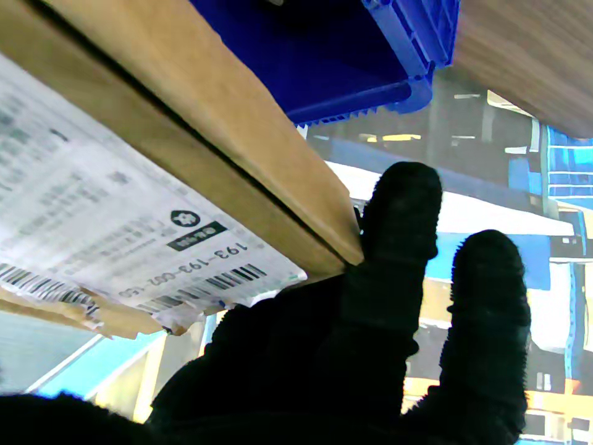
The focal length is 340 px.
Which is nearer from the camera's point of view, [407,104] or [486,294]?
[486,294]

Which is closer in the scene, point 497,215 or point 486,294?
point 486,294

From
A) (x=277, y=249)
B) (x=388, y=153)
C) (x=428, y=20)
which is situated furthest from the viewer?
(x=388, y=153)

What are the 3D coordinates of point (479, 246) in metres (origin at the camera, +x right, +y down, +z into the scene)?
(0.057, 0.008, 0.109)

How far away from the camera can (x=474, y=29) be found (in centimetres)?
37.9

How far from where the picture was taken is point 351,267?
97mm

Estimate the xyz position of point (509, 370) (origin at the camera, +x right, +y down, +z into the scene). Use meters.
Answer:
(0.062, 0.043, 0.101)

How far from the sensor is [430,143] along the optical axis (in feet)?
1.445

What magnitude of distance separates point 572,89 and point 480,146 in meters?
0.112

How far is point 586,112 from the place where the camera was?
1.488ft

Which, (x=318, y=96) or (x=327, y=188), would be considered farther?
(x=318, y=96)

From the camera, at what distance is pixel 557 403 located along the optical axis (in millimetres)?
455

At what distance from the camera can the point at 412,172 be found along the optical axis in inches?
3.80

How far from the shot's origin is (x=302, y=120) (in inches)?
12.69

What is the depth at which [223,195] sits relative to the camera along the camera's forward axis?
2.95 inches

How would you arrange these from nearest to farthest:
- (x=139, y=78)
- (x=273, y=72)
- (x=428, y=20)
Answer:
(x=139, y=78) → (x=428, y=20) → (x=273, y=72)

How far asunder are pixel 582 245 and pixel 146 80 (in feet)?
2.027

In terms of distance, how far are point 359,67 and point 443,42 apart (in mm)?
68

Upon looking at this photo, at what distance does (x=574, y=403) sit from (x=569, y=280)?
0.525ft

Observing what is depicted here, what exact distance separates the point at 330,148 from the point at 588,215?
40.2cm

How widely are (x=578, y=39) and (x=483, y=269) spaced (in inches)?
15.76

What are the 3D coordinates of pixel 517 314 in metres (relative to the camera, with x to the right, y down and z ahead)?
(0.066, 0.027, 0.104)

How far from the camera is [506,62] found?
41.2cm
